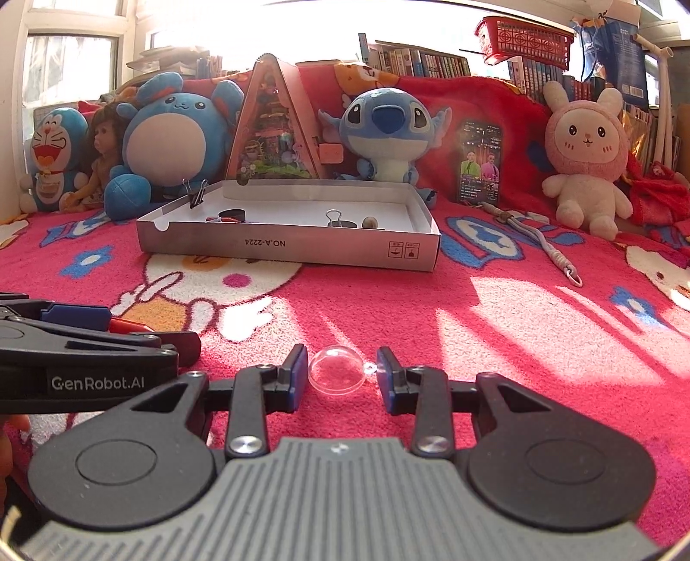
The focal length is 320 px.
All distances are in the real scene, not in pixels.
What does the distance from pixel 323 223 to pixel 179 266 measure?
7.06 inches

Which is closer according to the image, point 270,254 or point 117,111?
point 270,254

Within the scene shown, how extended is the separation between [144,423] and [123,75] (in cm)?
113.2

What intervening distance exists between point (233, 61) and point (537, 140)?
649 mm

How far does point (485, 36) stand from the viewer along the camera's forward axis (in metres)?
0.497

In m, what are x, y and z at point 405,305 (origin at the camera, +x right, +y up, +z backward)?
(0.047, -0.023, -0.233)

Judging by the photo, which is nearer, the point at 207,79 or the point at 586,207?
the point at 586,207

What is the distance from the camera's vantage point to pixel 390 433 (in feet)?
0.438

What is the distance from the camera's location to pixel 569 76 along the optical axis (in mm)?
454

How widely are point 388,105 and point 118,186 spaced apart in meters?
0.419

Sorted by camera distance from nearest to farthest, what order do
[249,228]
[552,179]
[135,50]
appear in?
[249,228] → [552,179] → [135,50]

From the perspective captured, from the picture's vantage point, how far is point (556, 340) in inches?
7.27

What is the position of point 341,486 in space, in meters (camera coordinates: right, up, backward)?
(0.000, -0.036, -0.046)

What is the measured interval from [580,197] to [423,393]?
0.534 meters

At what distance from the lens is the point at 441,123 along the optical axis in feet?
1.624

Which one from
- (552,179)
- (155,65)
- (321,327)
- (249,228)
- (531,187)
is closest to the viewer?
(321,327)

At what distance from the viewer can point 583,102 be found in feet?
1.266

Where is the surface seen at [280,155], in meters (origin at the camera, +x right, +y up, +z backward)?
(-0.099, 0.195, -0.497)

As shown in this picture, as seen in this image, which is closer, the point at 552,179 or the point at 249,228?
the point at 249,228

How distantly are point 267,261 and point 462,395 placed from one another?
0.769ft

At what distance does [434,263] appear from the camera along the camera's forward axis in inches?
10.92

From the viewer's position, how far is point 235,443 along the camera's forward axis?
0.187 feet

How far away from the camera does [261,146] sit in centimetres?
49.9
